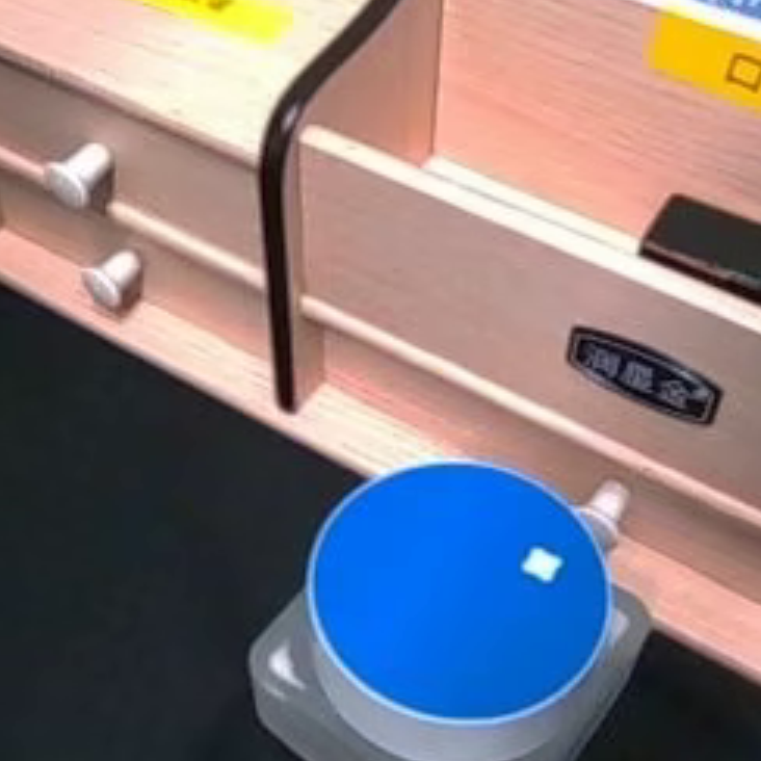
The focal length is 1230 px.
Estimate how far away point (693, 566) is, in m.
0.271
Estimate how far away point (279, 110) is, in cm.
24.2
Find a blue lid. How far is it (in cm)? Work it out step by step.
Location: (456, 581)
Edge pixels: (310, 591), (609, 591)
Apparent size = 609 − 310 = 299 px
True size ≈ 5.2 cm
Depth = focal length × true size / apparent size = 1230 × 5.2 / 299 = 21.4 cm
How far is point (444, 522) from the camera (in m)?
0.226
